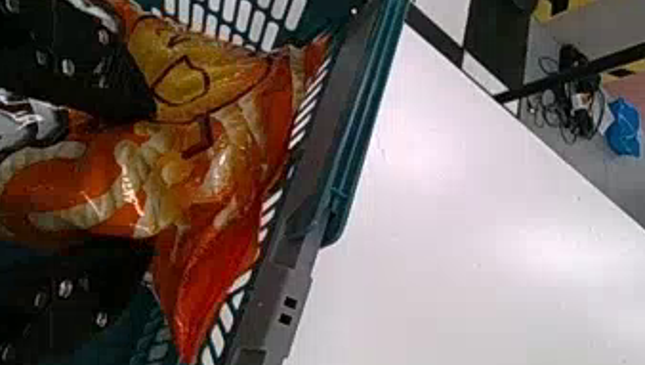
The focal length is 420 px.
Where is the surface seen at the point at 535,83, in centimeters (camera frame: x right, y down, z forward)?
(82.8, -39.0, 167.7)

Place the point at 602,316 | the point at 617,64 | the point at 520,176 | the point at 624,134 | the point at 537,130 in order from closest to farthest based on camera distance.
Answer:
the point at 520,176
the point at 602,316
the point at 617,64
the point at 537,130
the point at 624,134

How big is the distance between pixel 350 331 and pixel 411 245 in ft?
0.330

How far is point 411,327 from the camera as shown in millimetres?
373

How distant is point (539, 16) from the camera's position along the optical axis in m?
2.306

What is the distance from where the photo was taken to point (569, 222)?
0.557m

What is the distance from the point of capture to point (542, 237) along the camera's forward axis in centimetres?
51.7

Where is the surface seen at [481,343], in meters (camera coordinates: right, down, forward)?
(0.157, 0.160, 0.425)

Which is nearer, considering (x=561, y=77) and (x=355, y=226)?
(x=355, y=226)

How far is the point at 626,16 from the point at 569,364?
2.304 m

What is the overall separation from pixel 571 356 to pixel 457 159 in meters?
0.286

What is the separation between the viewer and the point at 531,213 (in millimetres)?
509

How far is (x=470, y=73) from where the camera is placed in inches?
72.89

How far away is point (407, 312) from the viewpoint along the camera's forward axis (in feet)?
1.224

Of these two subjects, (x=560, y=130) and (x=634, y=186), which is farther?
(x=634, y=186)

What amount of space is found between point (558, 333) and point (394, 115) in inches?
13.16

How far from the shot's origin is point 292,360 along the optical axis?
0.300 m
